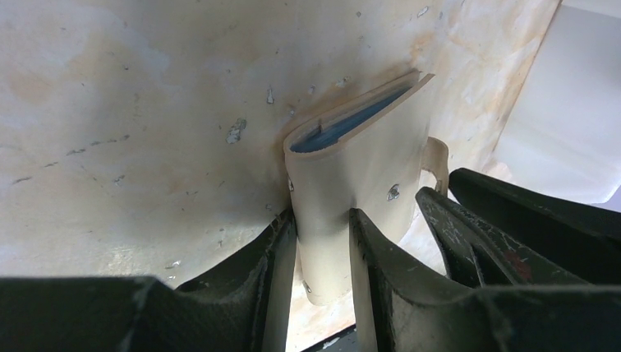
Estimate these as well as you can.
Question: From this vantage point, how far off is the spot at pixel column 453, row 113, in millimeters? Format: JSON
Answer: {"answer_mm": 197}

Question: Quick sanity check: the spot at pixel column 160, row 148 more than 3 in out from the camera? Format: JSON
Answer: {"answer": true}

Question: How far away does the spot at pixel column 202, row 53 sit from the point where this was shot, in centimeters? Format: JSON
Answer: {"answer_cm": 9.1}

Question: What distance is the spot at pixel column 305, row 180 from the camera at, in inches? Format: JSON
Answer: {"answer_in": 4.8}

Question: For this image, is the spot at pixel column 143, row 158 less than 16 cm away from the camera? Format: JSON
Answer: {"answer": true}

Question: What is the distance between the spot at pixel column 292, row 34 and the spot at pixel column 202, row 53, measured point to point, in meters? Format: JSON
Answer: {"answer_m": 0.028}

